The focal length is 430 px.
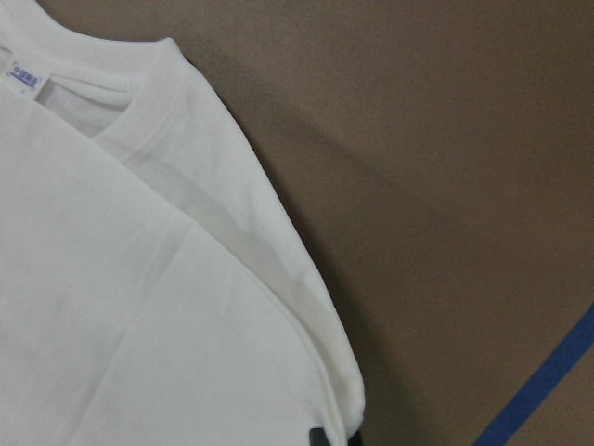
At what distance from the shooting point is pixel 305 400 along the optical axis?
16.6 centimetres

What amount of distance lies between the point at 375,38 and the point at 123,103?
0.14 m

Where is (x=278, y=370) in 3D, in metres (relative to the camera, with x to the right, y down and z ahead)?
(-0.008, 0.062, 0.180)

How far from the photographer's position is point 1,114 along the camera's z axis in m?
0.26

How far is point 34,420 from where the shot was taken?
0.24m

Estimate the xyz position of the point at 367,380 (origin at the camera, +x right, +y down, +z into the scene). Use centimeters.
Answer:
(3.3, 7.6, 20.5)

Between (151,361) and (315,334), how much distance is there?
0.327 feet

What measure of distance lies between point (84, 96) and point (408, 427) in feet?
0.80

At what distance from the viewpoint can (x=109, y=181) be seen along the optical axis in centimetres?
23.6

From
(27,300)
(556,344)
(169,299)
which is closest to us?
(556,344)

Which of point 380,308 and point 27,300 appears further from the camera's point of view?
point 27,300

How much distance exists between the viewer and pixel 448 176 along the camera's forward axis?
198 mm

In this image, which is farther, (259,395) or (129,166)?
(129,166)

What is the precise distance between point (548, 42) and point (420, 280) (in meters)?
0.12

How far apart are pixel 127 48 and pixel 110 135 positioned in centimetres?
4.8

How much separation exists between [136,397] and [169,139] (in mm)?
136

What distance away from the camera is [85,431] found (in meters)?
0.23

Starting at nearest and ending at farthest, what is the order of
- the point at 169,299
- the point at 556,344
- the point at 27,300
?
1. the point at 556,344
2. the point at 169,299
3. the point at 27,300

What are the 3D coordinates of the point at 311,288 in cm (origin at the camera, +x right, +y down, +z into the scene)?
(0.6, 2.8, 18.1)

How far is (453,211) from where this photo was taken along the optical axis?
197mm

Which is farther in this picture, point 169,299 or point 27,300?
point 27,300

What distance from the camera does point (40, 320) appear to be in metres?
0.25

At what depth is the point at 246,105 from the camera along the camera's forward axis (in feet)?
0.73
